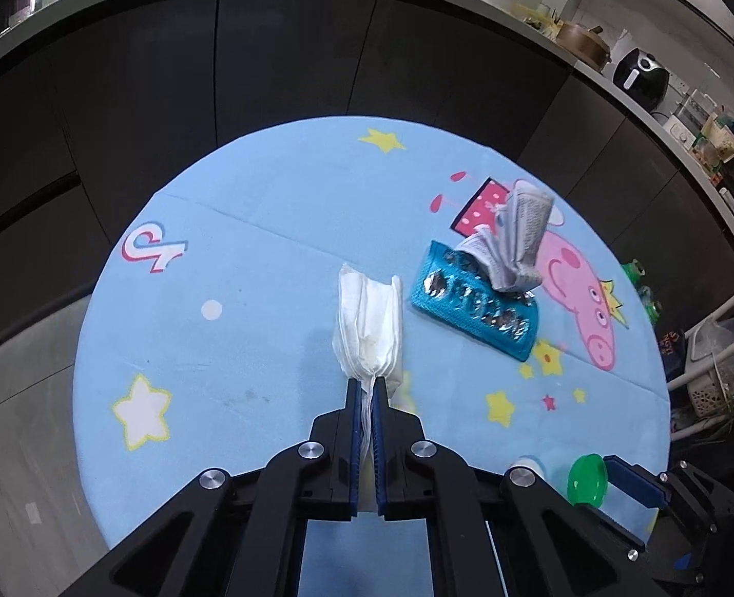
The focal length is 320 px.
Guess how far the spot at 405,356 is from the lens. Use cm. 18.8
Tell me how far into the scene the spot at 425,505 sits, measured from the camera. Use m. 0.063
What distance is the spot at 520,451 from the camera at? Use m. 0.169
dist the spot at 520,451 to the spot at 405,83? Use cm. 89.5
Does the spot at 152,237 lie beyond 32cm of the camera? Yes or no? no
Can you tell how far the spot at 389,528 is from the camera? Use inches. 5.2
